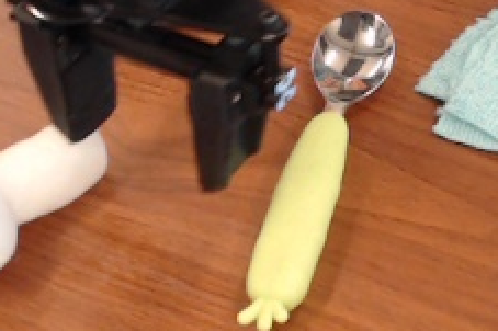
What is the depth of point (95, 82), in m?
0.447
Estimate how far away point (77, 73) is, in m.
0.436
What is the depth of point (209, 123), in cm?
40.4
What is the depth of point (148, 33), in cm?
41.1
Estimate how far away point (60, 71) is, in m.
0.426
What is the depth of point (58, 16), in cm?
41.7
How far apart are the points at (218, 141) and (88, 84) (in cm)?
6.3
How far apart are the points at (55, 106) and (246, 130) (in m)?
0.064
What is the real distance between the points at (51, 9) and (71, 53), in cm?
1.7
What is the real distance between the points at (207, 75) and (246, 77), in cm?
1.2
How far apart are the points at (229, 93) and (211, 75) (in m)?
0.007
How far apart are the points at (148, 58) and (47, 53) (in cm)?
3.4
